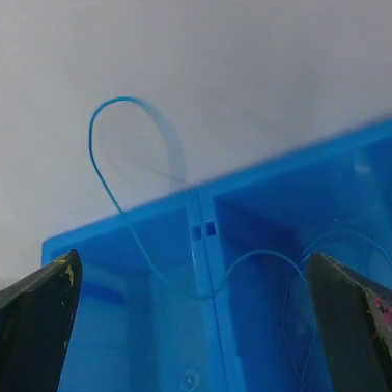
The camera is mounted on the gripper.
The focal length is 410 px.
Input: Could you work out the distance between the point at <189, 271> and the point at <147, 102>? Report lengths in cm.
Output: 22
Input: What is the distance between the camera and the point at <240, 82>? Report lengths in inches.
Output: 9
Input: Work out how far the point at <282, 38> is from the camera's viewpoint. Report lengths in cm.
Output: 20
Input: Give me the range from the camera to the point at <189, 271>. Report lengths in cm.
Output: 40
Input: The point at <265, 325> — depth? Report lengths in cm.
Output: 31
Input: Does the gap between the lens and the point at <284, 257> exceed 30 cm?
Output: Yes.
